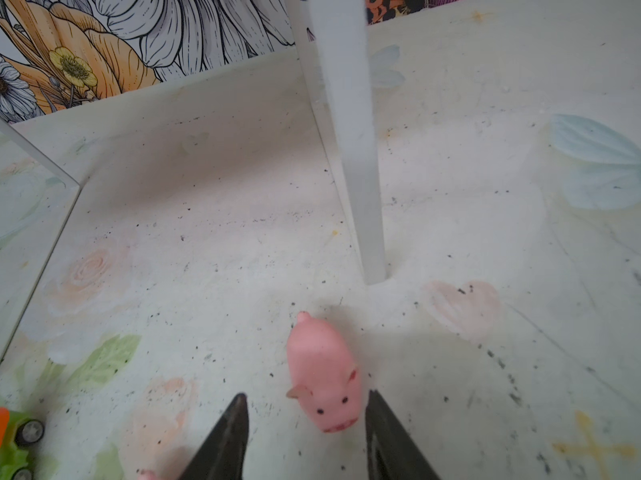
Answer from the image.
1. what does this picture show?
a gripper's dark fingertips are close to a little pink toy pig on a scuffed, floral-printed white surface.
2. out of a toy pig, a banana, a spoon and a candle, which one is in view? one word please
pig
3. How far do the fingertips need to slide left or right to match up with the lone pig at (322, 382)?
right 0.8 centimeters
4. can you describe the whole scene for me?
a small pink toy pig lies on a worn white surface with faded flower and leaf prints, right by the dark tips of a gripper. a white upright panel stands behind it, and part of a green and orange toy with wheels pokes in at the left edge. at the top there's a patterned backdrop with big orange and black-and-white flowers.
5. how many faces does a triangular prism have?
five faces
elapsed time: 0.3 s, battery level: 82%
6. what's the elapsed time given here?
the elapsed time is 0.3 s.
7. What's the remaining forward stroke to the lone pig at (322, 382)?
about 1.9 centimeters
